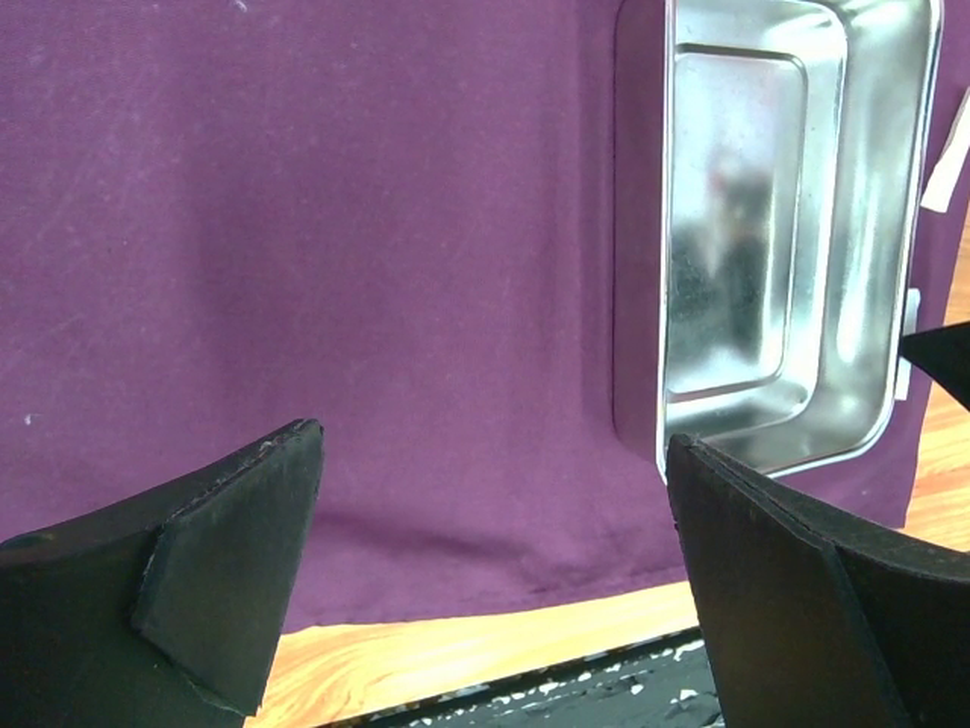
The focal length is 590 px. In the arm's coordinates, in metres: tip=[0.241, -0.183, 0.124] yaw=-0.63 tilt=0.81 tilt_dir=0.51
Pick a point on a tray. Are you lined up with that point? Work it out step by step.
Tray: at (758, 228)
Going straight down, the gripper lands at: (391, 374)
Offset right in the picture ≈ 0.197 m
Offset up in the picture ≈ 0.071 m
Picture right, in the arm's axes = (cos(yaw), sin(yaw)) = (cos(-0.63), sin(-0.63)) = (0.808, -0.589)
Picture up, in the arm's axes = (-sin(yaw), cos(yaw)) = (0.589, 0.808)
Move = offset right · picture right + offset up · picture up = 0.197 · (0.808, -0.589) + 0.071 · (0.589, 0.808) = (0.201, -0.059) m
New position = tip + move = (0.241, -0.183) + (0.201, -0.059) = (0.442, -0.242) m
Length of the move = √(0.201² + (-0.059)²) = 0.209 m
Lined up (within 0.02 m)? 0.209 ≥ 0.02, so no
